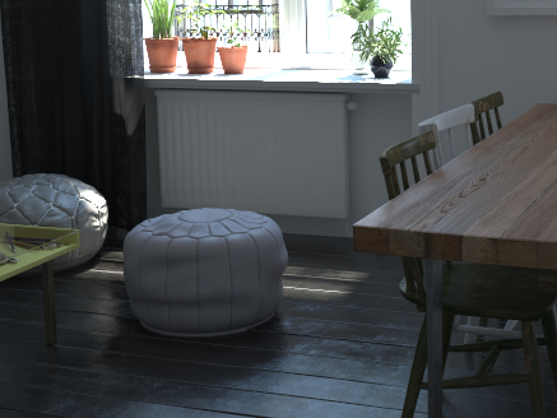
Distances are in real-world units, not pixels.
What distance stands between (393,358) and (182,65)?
270 cm

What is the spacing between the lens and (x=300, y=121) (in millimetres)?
5295

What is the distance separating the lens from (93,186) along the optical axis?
18.4ft

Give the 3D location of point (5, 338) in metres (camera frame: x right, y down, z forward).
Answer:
(-0.97, 0.46, 4.18)

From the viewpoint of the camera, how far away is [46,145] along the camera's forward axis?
18.8 feet

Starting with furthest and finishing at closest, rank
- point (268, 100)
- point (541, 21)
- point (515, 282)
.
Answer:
point (268, 100) > point (541, 21) > point (515, 282)

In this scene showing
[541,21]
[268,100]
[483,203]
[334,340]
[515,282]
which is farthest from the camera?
[268,100]

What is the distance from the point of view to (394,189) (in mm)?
2927

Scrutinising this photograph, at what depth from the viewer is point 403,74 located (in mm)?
5350

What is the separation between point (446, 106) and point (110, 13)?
170cm

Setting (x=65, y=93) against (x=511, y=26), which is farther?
(x=65, y=93)

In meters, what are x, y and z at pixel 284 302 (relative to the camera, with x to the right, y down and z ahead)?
(0.03, 0.36, 4.46)

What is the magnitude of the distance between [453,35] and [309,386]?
1.96m

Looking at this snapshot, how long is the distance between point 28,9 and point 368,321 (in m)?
2.51

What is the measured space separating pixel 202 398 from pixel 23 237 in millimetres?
8051

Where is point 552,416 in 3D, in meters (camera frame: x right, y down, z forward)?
(0.80, 0.60, 3.29)

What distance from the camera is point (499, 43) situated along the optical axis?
15.8ft

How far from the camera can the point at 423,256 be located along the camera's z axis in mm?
2562

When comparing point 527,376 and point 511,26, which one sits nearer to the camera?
point 527,376

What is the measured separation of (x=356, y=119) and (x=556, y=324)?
2.15m

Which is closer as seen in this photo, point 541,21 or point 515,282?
point 515,282

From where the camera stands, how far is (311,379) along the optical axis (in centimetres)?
366

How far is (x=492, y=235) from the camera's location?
250 cm
